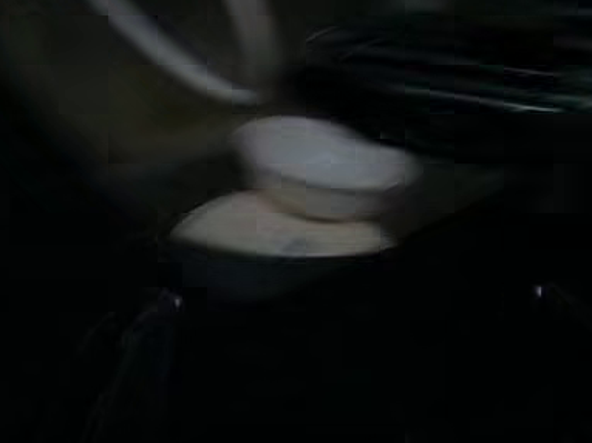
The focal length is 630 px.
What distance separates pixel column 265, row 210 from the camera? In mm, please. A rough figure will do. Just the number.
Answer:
532
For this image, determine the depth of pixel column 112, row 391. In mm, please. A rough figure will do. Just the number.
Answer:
81
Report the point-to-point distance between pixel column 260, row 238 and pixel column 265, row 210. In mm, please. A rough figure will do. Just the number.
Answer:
37
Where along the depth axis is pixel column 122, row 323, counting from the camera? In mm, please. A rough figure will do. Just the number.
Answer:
93
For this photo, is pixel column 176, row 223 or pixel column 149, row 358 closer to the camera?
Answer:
pixel column 149, row 358
